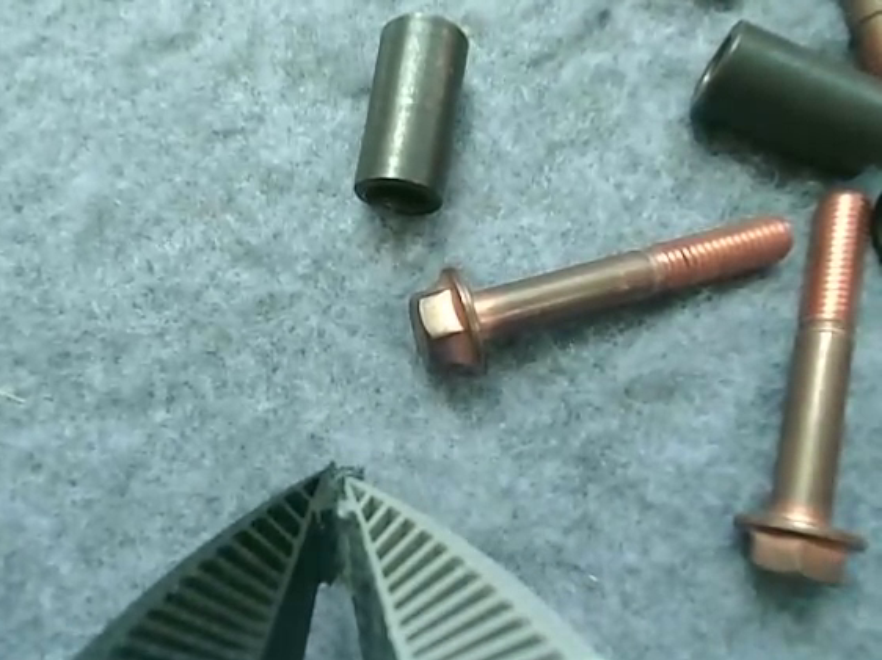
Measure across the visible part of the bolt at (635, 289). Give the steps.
Actual span: about 7.0 cm
Edge pixels: (415, 325), (758, 270)
Apparent span = sqrt((758 - 415)^2 + (325 - 270)^2) = 347 px
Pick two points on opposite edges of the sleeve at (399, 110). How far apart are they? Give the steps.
Actual span: about 1.7 cm
Edge pixels: (369, 105), (454, 120)
Apparent span = sqrt((454 - 369)^2 + (120 - 105)^2) = 86 px
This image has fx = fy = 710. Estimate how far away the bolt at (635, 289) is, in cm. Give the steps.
Depth = focal length * actual span / apparent span = 710 * 7.0 / 347 = 14.3 cm
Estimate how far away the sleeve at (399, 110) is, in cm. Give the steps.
Depth = focal length * actual span / apparent span = 710 * 1.7 / 86 = 14.0 cm
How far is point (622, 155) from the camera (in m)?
0.14
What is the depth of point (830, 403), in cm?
12.9
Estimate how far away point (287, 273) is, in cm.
14.5
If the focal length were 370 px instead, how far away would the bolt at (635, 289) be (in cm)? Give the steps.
Depth = focal length * actual span / apparent span = 370 * 7.0 / 347 = 7.5 cm
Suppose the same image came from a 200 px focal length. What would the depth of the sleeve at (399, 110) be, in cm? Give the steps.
Depth = focal length * actual span / apparent span = 200 * 1.7 / 86 = 4.0 cm
